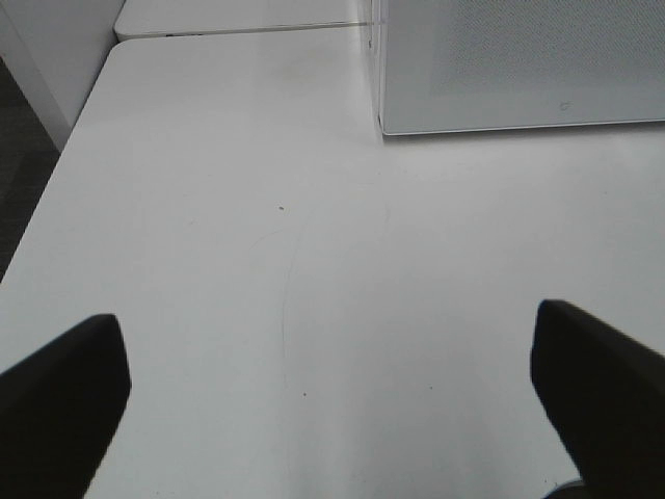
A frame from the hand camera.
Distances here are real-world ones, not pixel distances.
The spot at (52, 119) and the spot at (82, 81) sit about 7.8 cm from each other.
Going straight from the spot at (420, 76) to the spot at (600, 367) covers 41.2 cm.
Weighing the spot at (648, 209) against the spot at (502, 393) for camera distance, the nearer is the spot at (502, 393).
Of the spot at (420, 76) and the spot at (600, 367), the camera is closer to the spot at (600, 367).
